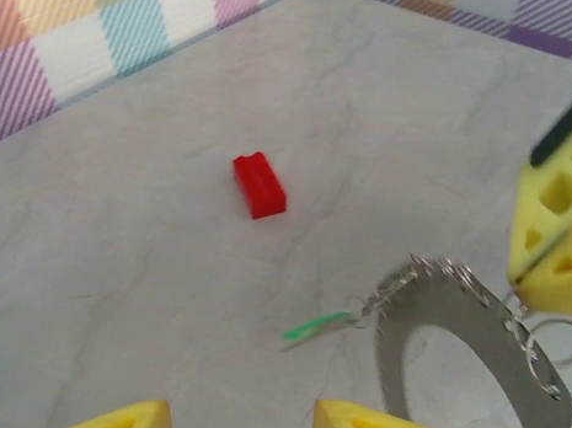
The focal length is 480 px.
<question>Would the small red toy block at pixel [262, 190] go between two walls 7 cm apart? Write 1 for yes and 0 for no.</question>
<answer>1</answer>
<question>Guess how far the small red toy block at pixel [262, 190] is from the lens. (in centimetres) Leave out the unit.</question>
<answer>41.9</answer>
